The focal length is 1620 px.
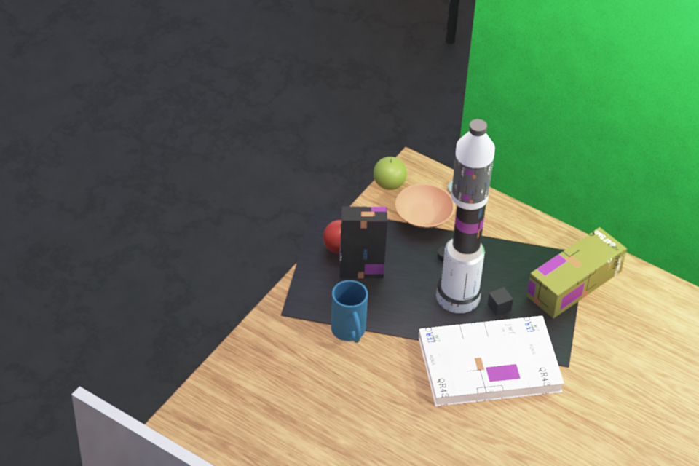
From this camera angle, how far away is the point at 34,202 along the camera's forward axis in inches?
163.76

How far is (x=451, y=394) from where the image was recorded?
2.96m

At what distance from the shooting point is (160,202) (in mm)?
4174

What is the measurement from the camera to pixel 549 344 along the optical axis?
9.996ft

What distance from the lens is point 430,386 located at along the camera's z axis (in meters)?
3.00

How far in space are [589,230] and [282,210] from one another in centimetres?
86.3

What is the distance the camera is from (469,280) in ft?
10.03

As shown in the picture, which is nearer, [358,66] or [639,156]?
[639,156]

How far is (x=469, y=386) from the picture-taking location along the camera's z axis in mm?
2972

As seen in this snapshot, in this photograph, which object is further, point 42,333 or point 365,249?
point 42,333

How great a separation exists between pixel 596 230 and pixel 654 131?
323mm

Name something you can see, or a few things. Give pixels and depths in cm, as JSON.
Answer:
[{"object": "cube", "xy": [500, 301], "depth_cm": 310.4}, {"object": "can", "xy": [461, 273], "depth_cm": 303.9}]

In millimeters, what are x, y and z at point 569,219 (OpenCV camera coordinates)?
(502, -31, 3703)

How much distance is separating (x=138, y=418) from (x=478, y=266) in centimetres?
104.8

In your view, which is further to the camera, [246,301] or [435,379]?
[246,301]

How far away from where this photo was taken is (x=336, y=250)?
319.1cm

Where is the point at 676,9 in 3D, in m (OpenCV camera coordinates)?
(0.637, -0.434, 3.160)

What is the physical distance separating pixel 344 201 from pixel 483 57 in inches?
30.85
